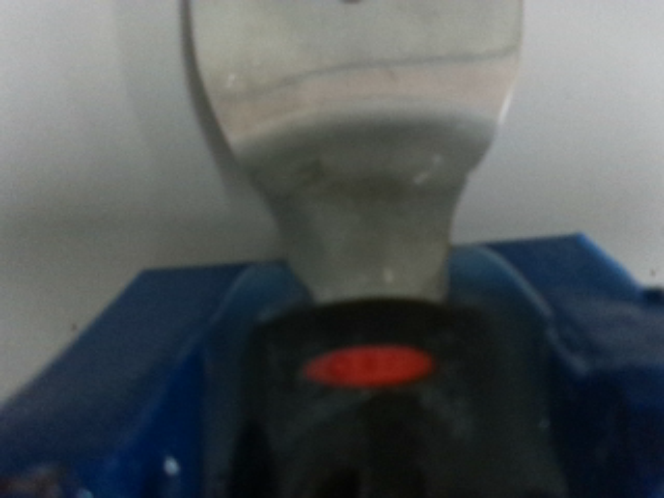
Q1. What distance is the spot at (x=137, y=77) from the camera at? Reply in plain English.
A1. In this image, the depth of the spot at (x=137, y=77) is roughly 10.1 cm.

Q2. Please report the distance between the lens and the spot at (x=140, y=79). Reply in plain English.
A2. Seen from the camera, the spot at (x=140, y=79) lies at a depth of 10.1 cm.

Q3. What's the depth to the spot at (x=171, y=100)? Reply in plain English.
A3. The estimated depth of the spot at (x=171, y=100) from the camera is 10.1 cm.

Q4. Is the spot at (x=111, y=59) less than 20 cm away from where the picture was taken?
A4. Yes

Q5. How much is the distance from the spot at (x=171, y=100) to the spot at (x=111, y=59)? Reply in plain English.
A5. The distance separating the spot at (x=171, y=100) and the spot at (x=111, y=59) is roughly 1.2 cm.

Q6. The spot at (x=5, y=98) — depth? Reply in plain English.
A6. The camera is separated from the spot at (x=5, y=98) by 10.2 cm.

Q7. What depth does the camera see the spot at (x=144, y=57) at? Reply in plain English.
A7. From the lens, the spot at (x=144, y=57) is about 10.1 cm away.

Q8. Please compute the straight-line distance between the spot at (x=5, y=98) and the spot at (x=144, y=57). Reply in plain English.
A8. The spot at (x=5, y=98) and the spot at (x=144, y=57) sit about 2.3 cm from each other.

